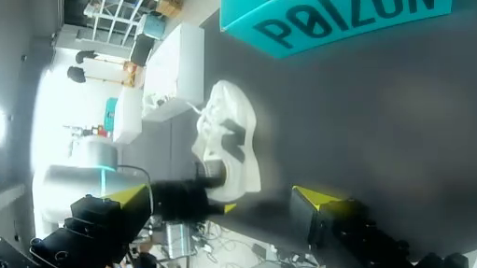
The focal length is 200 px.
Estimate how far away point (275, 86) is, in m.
0.41
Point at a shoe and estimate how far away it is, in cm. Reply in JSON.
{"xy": [225, 124], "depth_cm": 42.6}
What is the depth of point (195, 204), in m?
0.34
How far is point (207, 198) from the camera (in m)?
0.37
